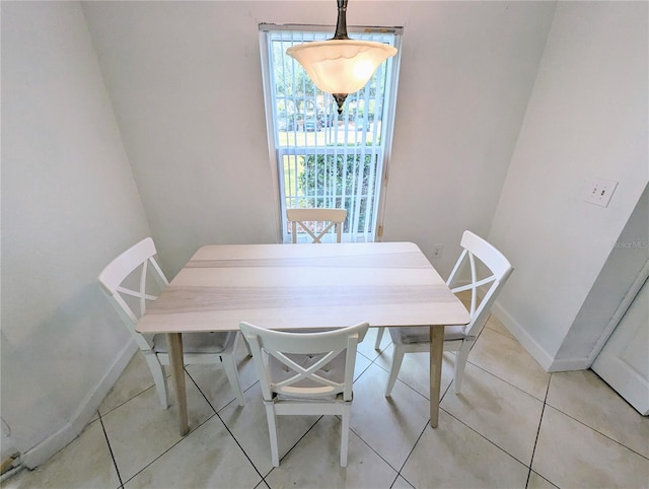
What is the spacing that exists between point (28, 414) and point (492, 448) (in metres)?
2.04

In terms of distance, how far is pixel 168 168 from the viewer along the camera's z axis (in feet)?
5.54

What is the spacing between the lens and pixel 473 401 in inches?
54.2

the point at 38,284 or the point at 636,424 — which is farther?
the point at 636,424

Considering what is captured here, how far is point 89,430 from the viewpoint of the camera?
1242 mm

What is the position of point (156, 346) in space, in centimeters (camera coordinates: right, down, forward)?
(-79, 48, 118)

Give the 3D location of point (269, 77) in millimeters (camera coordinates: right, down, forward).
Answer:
(-330, -995, 1503)

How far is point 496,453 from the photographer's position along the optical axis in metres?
1.16

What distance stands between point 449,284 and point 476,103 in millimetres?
1202

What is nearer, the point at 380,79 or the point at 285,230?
the point at 380,79

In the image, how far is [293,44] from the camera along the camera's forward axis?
1476 mm

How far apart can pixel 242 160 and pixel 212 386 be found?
1.41 metres

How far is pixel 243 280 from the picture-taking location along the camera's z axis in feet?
3.95

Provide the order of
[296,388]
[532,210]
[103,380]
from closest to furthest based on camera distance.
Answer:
[296,388] < [103,380] < [532,210]

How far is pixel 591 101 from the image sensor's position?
4.16ft

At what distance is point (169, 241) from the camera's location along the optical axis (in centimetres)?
193

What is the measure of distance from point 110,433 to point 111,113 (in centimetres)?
175

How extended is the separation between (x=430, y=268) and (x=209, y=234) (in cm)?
157

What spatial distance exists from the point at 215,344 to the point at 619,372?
2.18 m

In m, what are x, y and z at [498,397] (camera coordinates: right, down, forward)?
(0.97, 0.85, 1.40)

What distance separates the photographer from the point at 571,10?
1.35 metres

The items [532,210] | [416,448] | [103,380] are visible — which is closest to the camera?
[416,448]
